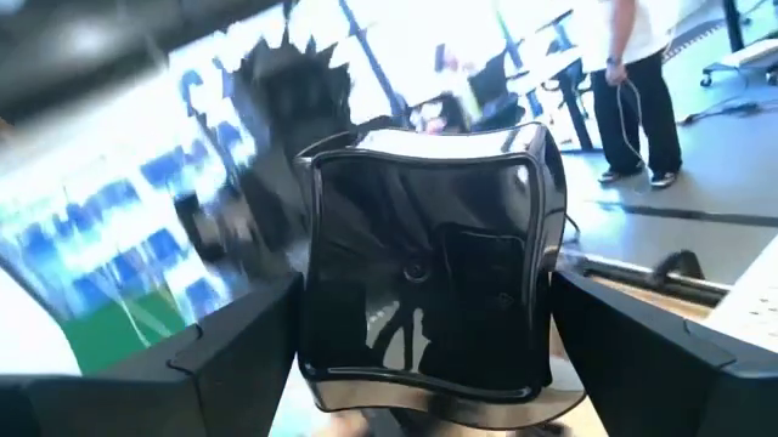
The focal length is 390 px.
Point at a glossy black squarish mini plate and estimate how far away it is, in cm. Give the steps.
Pixel: (424, 254)
Opposite edges: (305, 286), (552, 275)
Apparent size = sqrt((552 - 305)**2 + (286 - 275)**2) = 247 px
Real size ~ 6.2 cm
Distance from the camera = focal length * real size / apparent size = 390 * 6.2 / 247 = 9.8 cm
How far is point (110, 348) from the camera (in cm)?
269.3
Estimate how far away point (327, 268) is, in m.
0.098
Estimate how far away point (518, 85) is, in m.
2.735
